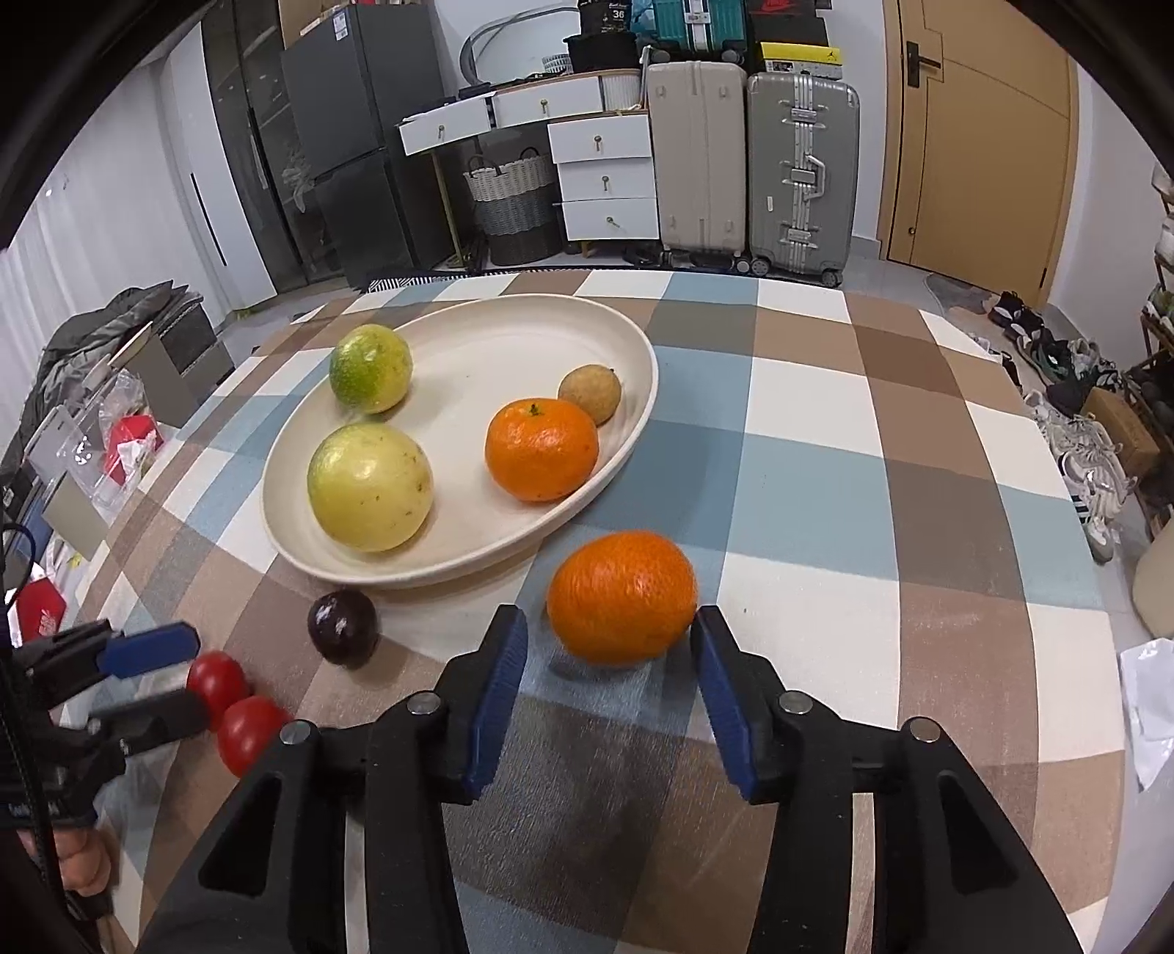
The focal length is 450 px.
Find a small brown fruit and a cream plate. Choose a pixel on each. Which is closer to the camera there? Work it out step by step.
Small brown fruit: at (593, 385), depth ≈ 19.7 cm
Cream plate: at (478, 356), depth ≈ 26.9 cm
Compare the depths: 19.7 < 26.9
Closer to the camera: small brown fruit
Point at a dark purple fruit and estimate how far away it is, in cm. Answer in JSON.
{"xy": [344, 624], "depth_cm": 14.0}
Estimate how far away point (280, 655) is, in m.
0.154
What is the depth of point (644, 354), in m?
0.208
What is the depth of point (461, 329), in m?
0.279
